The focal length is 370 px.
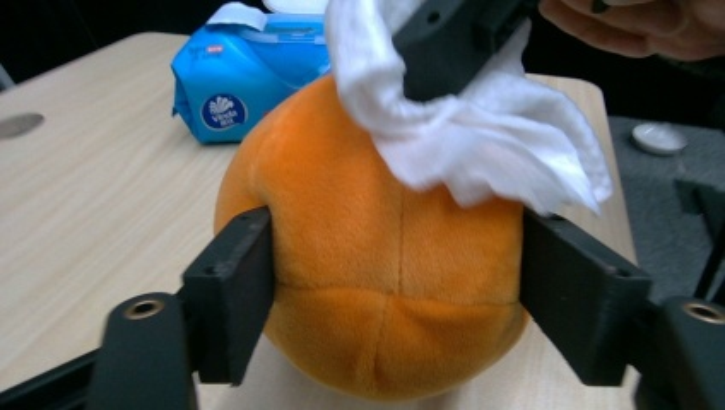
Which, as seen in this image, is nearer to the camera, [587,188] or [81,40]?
[587,188]

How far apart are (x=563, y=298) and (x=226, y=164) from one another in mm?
265

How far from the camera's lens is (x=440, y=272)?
0.270 ft

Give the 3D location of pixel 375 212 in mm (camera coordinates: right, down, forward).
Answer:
(3, 2, 82)

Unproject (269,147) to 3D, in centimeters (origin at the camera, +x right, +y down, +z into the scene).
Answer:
(-2.2, -1.4, 8.8)

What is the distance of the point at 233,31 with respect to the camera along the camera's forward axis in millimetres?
284

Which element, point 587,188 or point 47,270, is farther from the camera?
point 47,270

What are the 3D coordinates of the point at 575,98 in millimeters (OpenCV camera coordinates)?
(203, -102, 352)

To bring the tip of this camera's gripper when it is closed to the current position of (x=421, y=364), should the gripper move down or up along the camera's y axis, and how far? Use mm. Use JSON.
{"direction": "down", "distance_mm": 29}

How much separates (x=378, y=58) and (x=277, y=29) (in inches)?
10.08

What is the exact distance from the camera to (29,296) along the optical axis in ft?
0.682

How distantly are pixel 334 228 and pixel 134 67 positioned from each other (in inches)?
18.56

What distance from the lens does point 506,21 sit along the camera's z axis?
82mm

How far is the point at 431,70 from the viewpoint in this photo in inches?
3.20

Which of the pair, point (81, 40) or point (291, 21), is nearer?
point (291, 21)

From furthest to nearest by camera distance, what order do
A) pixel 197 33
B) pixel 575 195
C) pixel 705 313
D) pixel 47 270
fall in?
pixel 197 33
pixel 47 270
pixel 575 195
pixel 705 313

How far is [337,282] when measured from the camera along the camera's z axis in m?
0.084

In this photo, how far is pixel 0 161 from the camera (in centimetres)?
30.5

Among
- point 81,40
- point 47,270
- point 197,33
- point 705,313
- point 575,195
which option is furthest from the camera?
point 81,40

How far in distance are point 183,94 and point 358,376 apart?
0.879 feet

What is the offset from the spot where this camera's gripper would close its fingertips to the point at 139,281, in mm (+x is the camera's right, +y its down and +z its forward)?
(-138, 36, 99)

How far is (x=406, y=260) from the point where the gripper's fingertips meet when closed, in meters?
0.032

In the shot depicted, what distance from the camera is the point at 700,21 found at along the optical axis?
14.2 cm

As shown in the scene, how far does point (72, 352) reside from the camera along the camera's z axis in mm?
183

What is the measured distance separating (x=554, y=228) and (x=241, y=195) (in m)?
0.075

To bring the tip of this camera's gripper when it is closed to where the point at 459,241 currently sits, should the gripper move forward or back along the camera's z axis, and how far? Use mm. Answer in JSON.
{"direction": "back", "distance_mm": 31}

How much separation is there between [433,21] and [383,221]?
4.3 centimetres
